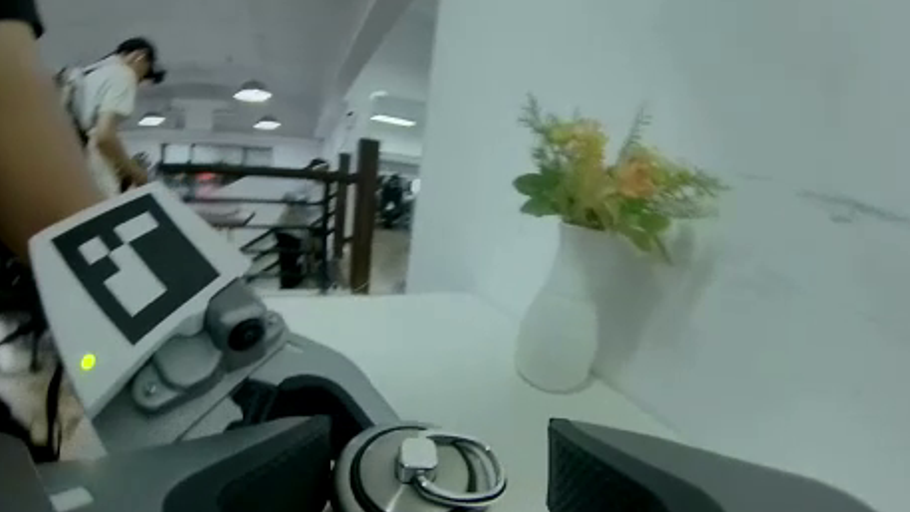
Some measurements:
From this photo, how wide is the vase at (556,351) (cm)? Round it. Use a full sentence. The vase at (556,351) is approximately 8 cm in width.
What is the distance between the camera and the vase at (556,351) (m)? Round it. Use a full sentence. The vase at (556,351) appears at a camera distance of 0.33 m.
